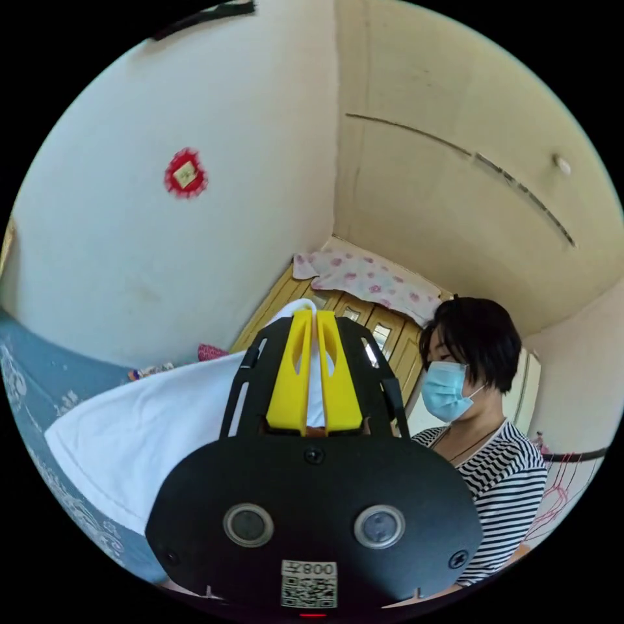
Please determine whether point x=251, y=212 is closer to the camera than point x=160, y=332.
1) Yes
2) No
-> 2
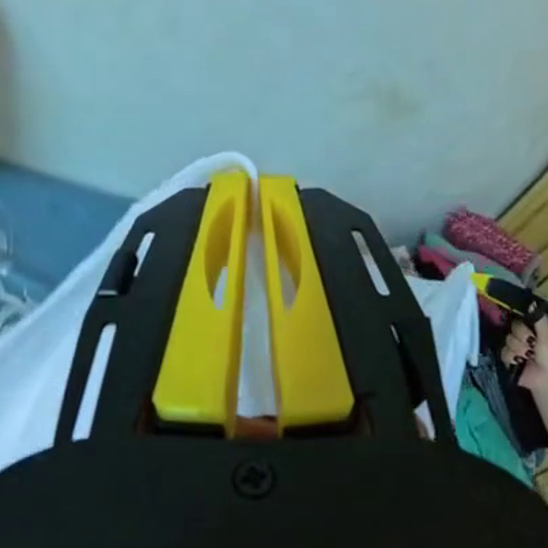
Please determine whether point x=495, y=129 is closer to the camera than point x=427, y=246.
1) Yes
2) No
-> 1
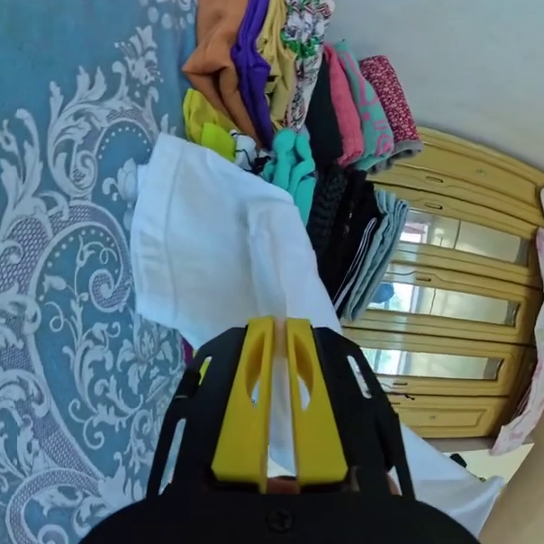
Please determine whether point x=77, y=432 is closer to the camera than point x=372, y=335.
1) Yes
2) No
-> 1
